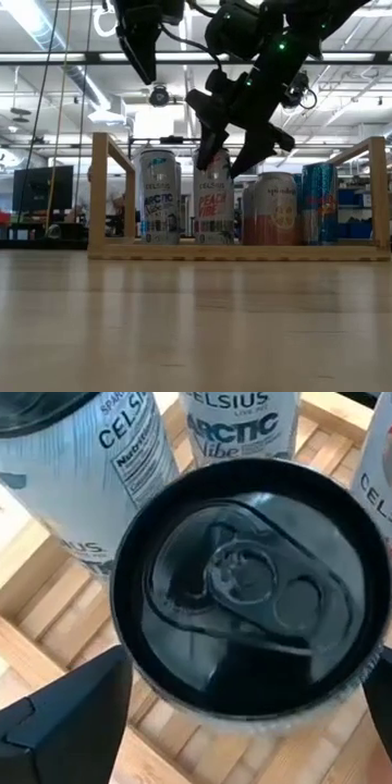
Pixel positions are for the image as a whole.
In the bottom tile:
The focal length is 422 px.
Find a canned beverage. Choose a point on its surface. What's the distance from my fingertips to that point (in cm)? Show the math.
Where the fingertips would meet: pixel (252, 660), depth ≈ 10.9 cm
Canned beverage: pixel (247, 586), depth ≈ 8.4 cm
Ahead = object depth - fingertip depth = 8.4 - 10.9 = -2.5 cm
Right of the fingertips ≈ -0.3 cm
Down from the fingertips ≈ -1.9 cm
Straight-line distance = √(ahead² + right² + down²) = √((-2.5)² + (-0.3)² + (-1.9)²) = 3.2 cm
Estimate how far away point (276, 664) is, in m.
0.081
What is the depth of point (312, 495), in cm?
9.1
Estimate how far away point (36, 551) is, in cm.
24.9
